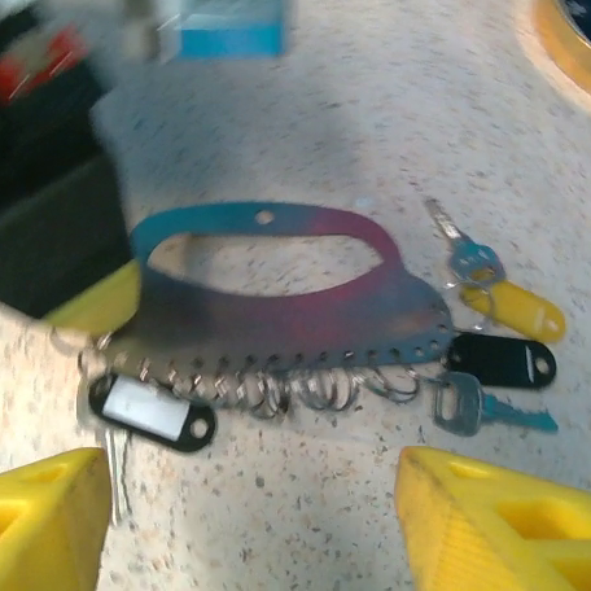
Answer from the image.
**To fix the centring error on the small blue key near x=477, y=410, should the camera be rotated left or right?
A: right B: left**
A

**Taking x to grow rightward, would the offset dx = x_centre - x_object for the yellow-headed key near x=512, y=307 be negative or positive?
A: negative B: positive**
A

**Would a gripper nudging the yellow-headed key near x=512, y=307 straight to the image's closest side edge push it right or left?
A: right B: left**
A

**If a hand at the photo's centre reaches for the small blue key near x=477, y=410, does it go left or right?
A: right B: left**
A

